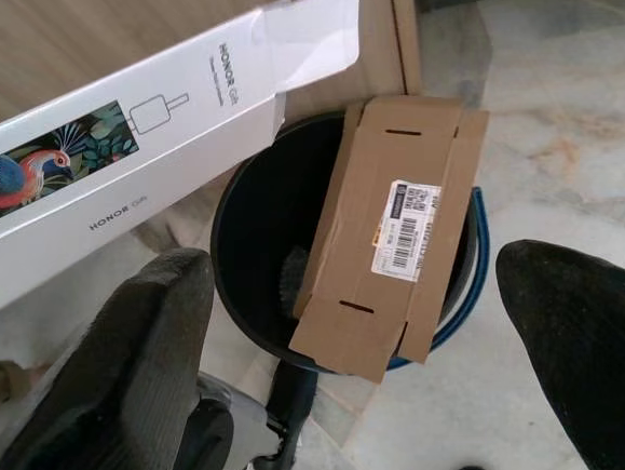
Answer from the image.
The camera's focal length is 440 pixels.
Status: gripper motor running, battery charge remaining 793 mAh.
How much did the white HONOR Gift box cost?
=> Can't tell from the photo.
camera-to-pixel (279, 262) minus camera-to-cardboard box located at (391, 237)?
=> 15.4 cm
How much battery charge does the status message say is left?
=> The status message says 793 mAh of battery charge is left.
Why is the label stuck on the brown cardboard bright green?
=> The label on the brown cardboard is actually mostly white, not bright green.
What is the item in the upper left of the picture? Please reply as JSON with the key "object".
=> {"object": "white HONOR Gift box"}
